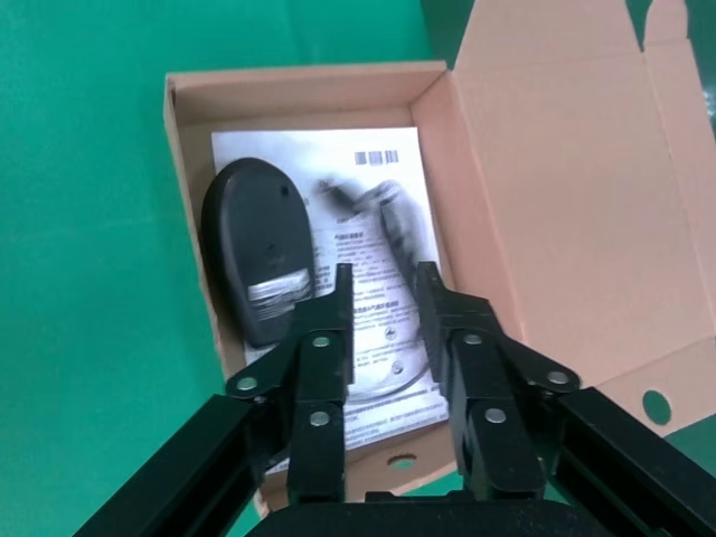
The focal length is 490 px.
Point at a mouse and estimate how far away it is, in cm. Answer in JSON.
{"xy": [258, 244], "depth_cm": 26.6}
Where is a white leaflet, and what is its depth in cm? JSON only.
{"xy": [369, 297], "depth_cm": 32.0}
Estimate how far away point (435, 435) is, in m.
0.314
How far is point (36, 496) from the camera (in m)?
0.238
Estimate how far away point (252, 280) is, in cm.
26.3
